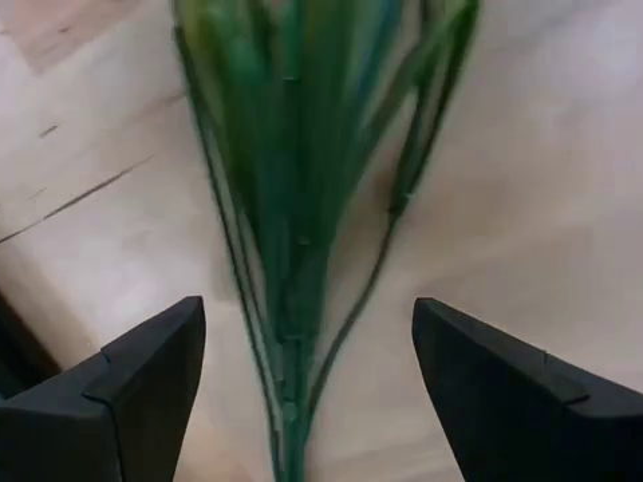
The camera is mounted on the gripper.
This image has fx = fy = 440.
> From the wrist cam's point of view, where is the green stems at [292, 201] relative to the gripper's aim, horizontally and vertically? Measure in cm.
Left by 0.6 centimeters, up by 3.0 centimeters
> What's the depth to the green stems at [292, 201]? Measure in cm.
~10.3 centimeters
